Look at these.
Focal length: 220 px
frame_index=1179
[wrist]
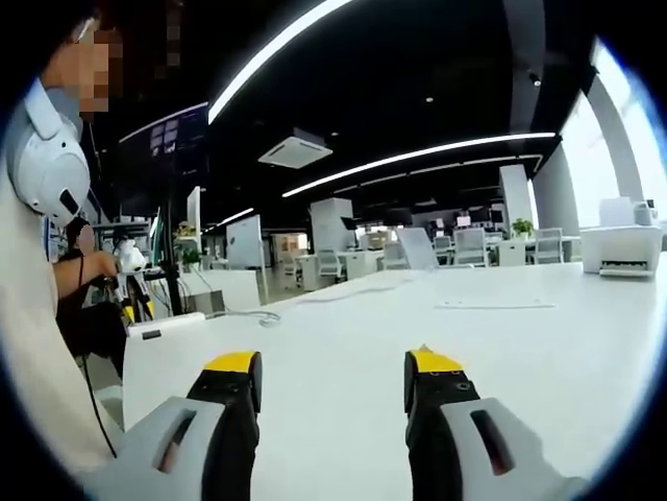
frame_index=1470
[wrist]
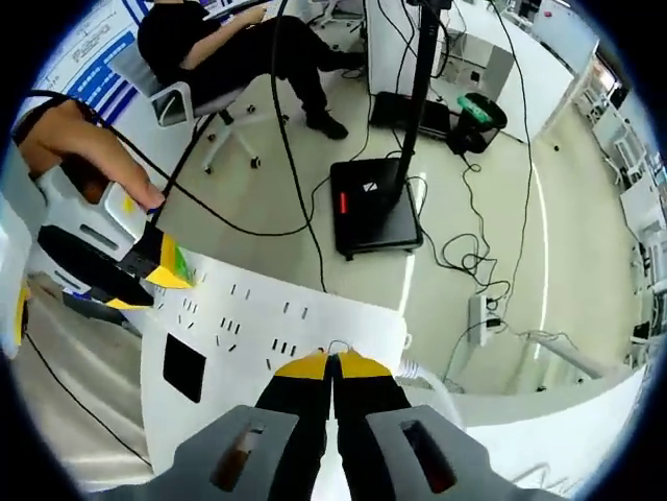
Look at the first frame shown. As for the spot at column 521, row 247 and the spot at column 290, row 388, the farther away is the spot at column 521, row 247.
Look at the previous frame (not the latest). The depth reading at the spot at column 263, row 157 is 3131 mm.
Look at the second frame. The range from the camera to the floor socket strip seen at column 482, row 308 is 685 mm.
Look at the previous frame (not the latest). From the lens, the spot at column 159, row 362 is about 235 mm away.
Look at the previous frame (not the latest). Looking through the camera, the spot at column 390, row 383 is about 206 mm away.
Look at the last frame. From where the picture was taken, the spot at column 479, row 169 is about 940 mm away.
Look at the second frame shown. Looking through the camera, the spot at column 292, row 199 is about 1034 mm away.
